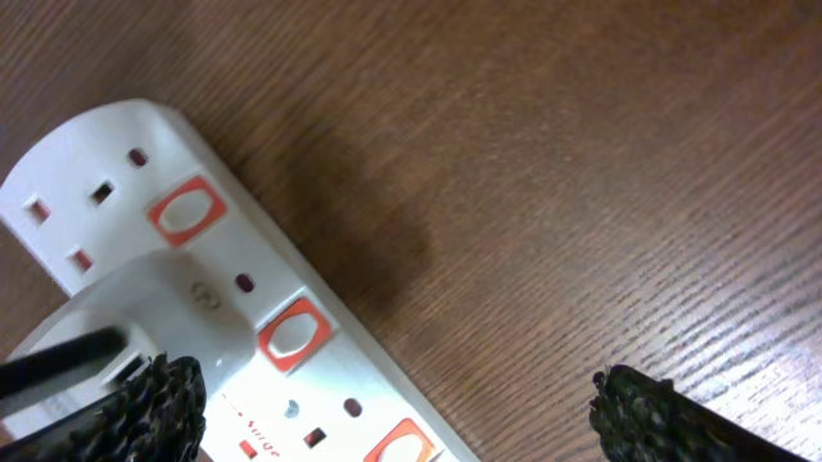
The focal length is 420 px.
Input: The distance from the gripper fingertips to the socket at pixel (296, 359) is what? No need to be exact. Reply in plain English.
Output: Straight-line range from the fingertips to the socket at pixel (296, 359): 6 centimetres.
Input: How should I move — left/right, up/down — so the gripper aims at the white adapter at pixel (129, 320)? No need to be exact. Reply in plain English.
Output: The end effector points straight at the white adapter at pixel (129, 320) after shifting 7 centimetres left and 1 centimetre up.
